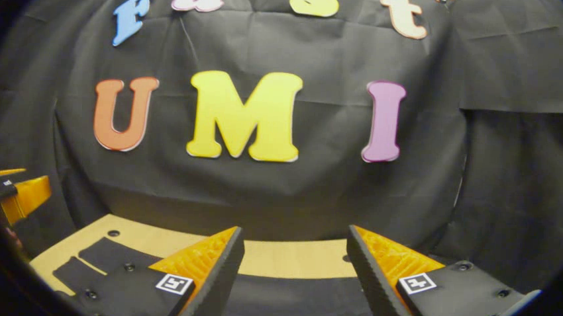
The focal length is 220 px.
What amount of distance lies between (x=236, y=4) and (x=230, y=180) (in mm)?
756

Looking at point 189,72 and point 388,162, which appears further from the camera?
point 388,162

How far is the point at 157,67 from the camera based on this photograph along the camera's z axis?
59.4cm

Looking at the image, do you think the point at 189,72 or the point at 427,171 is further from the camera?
the point at 427,171

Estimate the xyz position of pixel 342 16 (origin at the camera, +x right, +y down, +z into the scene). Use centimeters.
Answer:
(23.9, -64.8, 65.2)

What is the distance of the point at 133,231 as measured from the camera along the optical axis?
633 millimetres

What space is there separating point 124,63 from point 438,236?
5.099 ft

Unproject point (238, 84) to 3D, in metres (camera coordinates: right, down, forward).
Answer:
(-0.142, -0.269, 0.643)

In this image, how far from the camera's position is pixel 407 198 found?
28.43 inches

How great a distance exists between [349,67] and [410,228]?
0.75m

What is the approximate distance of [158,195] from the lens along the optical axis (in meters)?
0.65

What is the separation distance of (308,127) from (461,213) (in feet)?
2.61

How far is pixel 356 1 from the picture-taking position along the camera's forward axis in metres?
0.65

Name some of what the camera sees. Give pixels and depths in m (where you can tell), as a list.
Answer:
- tabletop [294, 267]: 0.570 m
- jeans [288, 313]

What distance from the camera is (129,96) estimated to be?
0.60 m

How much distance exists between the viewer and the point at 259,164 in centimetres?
66.2

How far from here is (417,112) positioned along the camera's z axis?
2.267 ft
